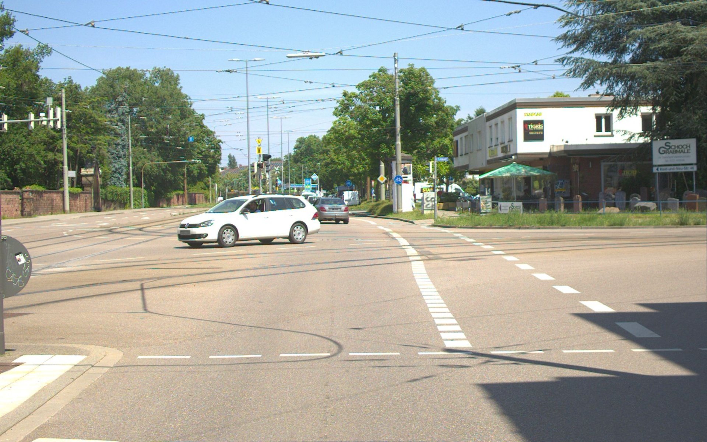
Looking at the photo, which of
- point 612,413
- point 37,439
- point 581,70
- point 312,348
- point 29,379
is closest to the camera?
point 37,439

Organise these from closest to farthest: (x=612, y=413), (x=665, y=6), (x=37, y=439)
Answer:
(x=37, y=439) → (x=612, y=413) → (x=665, y=6)

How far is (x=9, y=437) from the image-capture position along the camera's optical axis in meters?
8.06

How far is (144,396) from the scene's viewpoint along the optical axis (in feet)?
31.8

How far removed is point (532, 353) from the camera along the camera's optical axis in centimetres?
1204

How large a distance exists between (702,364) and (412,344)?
9.76 ft

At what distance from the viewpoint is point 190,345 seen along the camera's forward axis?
12.9 metres

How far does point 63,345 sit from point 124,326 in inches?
70.2

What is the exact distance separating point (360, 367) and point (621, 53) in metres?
61.1

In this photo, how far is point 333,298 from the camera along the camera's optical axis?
18.4 metres

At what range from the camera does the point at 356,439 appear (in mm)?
8027

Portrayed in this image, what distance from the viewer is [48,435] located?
26.6 ft

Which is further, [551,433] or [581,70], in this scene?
[581,70]

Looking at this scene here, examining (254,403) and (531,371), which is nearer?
(254,403)

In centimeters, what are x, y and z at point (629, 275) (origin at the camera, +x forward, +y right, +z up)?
(2224, 491, -103)

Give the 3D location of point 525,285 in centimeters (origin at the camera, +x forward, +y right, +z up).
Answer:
(2034, 282, -110)

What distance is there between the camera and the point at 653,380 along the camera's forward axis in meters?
10.3

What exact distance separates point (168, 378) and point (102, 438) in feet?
8.25

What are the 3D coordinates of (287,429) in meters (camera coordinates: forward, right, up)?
(8.40, -0.42, -1.40)

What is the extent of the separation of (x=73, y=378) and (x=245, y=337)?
3.26 meters

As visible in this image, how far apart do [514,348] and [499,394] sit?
9.15ft

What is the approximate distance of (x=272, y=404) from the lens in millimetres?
9347

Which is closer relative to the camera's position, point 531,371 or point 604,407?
point 604,407
